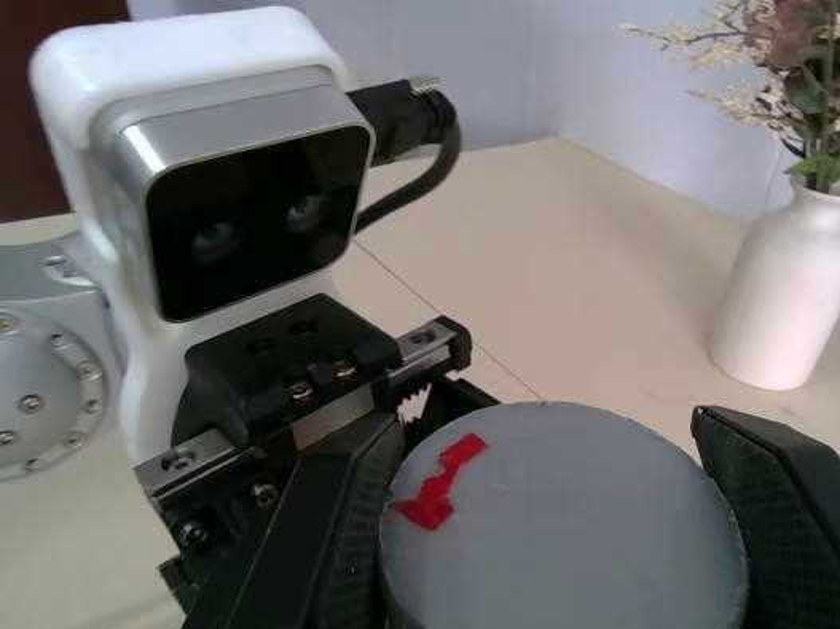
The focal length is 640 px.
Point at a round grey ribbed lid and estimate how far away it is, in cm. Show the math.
Location: (560, 558)
Opposite edges: (384, 582), (748, 582)
Size in the image = 748 - 384 = 364 px
Actual size ≈ 4.4 cm
Depth = focal length × actual size / size in the image = 640 × 4.4 / 364 = 7.7 cm
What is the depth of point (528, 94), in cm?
91.5
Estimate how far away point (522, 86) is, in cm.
91.9
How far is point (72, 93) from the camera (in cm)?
8.9
